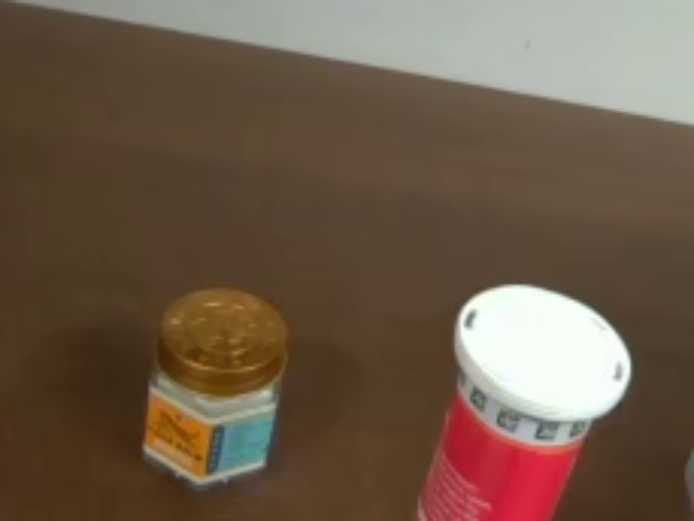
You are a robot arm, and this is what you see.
more distant of the surface at column 107, row 292 / the surface at column 574, row 392: The surface at column 107, row 292.
lens-to-surface at column 104, row 56 distance: 570 millimetres.
the surface at column 489, row 392 distance from the surface at column 537, row 40: 481 millimetres.
the surface at column 489, row 392 distance from lens: 175 millimetres.
viewer distance to the surface at column 440, row 304: 432 millimetres.
depth separation the surface at column 456, row 213 to the surface at column 537, row 40: 119 millimetres.
distance between the surface at column 107, row 292 and the surface at column 456, row 213: 183 millimetres.
distance from the surface at column 104, row 56 to the surface at column 440, row 304: 265 millimetres.
